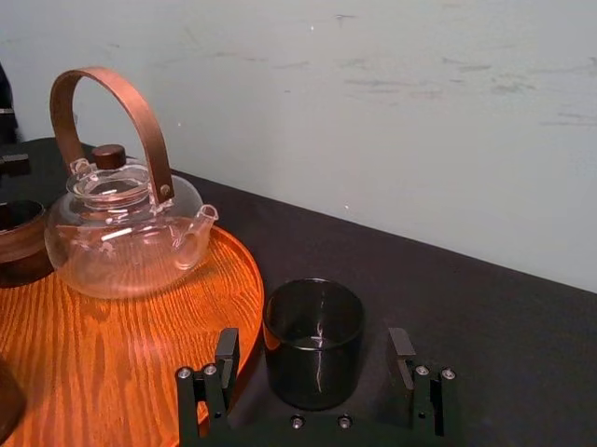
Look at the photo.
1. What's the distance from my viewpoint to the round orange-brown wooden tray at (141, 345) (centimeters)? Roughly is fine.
29 cm
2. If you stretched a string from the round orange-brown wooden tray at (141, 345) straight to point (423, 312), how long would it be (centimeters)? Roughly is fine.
23 cm
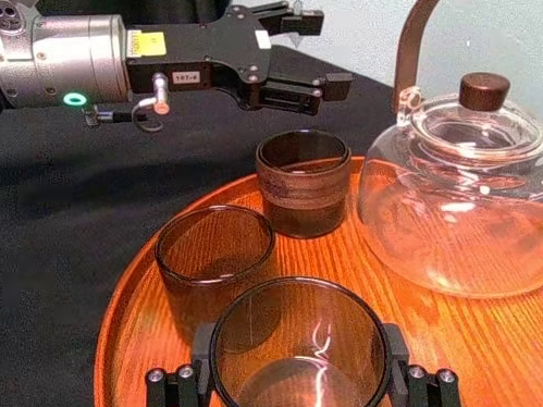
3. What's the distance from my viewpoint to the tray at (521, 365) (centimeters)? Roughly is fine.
23 cm
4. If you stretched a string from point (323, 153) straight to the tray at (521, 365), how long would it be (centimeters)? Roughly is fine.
20 cm
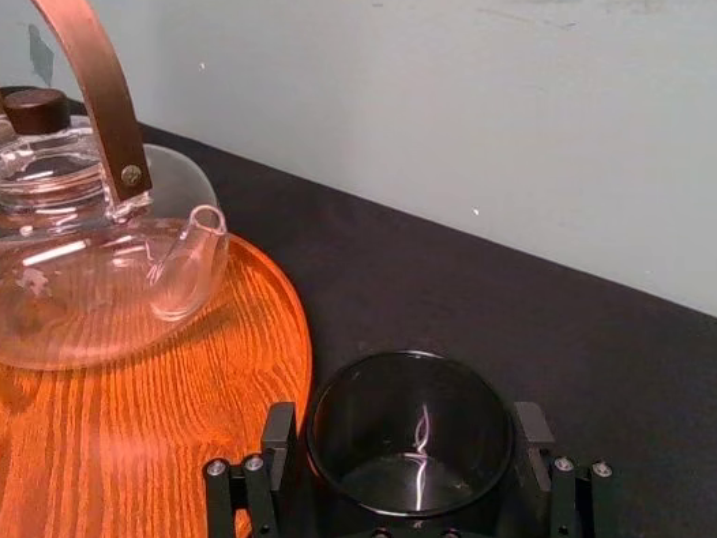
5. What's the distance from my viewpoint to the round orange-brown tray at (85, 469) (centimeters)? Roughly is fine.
23 cm
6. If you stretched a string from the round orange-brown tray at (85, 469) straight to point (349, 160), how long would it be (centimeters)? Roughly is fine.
29 cm
